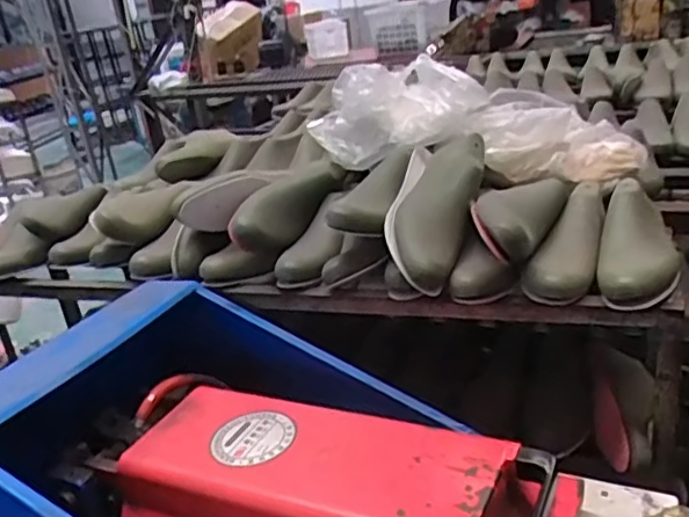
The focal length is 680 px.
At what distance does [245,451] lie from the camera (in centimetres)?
75.5

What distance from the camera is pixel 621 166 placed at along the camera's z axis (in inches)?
40.66

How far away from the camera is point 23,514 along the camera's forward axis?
26.28 inches

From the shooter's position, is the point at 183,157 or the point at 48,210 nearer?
the point at 48,210

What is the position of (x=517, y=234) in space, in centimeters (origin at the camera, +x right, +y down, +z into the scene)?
(20.9, -2.9, 81.4)

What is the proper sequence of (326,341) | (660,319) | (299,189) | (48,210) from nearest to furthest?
(660,319) < (299,189) < (48,210) < (326,341)

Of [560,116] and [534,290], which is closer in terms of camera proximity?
[534,290]

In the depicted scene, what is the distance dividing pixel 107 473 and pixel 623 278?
2.097 ft

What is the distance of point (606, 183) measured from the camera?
1.02 metres

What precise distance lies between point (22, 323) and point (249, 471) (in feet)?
4.99

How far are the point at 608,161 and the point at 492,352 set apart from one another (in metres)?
0.42

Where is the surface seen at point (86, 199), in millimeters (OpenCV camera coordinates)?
(-450, -102, 1178)

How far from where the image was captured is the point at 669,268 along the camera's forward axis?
84.5cm

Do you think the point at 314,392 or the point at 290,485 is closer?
the point at 290,485

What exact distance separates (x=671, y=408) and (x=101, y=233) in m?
0.86

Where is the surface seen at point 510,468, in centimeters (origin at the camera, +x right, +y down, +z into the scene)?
(16.8, 21.3, 68.3)

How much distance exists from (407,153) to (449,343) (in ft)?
1.39

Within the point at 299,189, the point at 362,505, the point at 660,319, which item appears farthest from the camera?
the point at 299,189

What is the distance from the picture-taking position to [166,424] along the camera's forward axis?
2.659ft

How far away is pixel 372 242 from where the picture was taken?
35.98 inches

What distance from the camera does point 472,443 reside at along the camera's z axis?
28.02 inches

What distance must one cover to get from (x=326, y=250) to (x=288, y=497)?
395 millimetres

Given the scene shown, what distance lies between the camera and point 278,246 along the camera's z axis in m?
1.01
